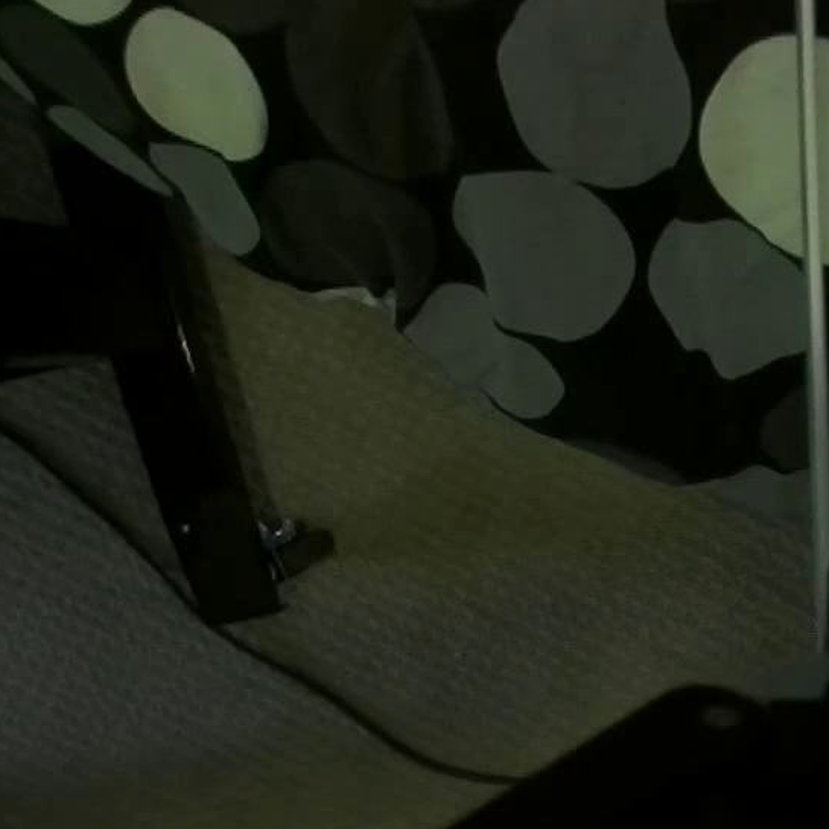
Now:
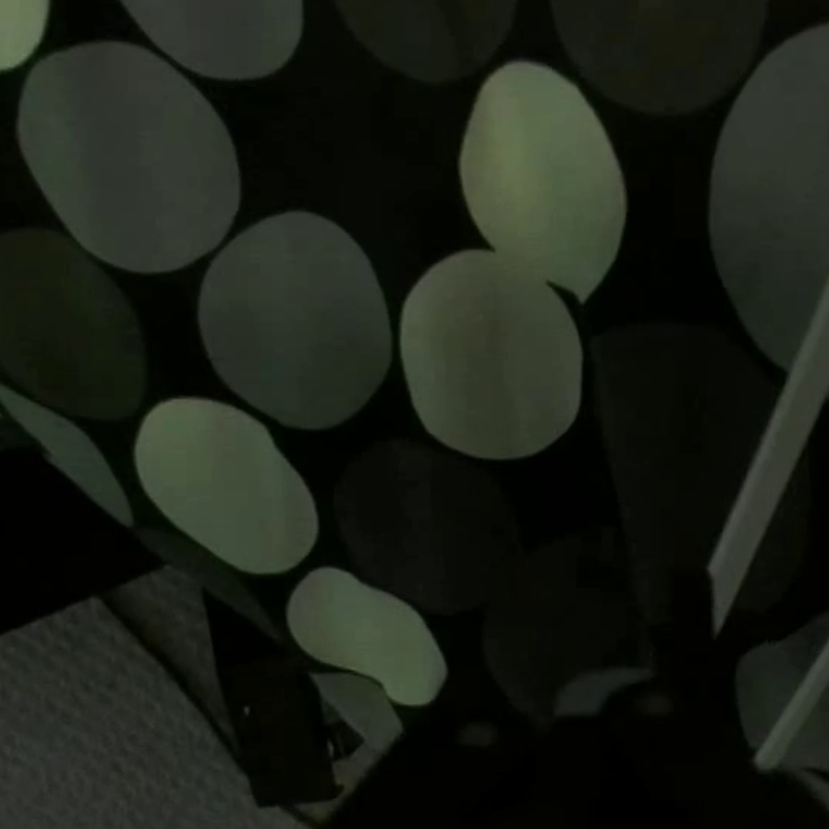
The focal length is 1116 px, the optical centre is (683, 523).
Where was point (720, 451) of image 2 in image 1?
out of view
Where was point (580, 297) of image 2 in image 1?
out of view
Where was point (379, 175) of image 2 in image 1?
out of view
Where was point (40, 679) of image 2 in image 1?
out of view
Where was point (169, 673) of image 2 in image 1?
[114, 530]
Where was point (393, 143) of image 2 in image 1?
out of view
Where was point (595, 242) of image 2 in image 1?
out of view
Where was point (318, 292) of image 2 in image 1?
out of view
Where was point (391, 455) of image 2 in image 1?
out of view
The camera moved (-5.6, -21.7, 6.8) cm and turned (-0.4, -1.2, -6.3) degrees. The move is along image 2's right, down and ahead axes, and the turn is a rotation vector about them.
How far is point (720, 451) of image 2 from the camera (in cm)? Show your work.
Same point in image 1: out of view, so can't triangulate
Depth by eye ≈ 29.2 cm
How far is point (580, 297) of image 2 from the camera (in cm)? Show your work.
Same point in image 1: out of view, so can't triangulate
Depth by eye ≈ 28.7 cm
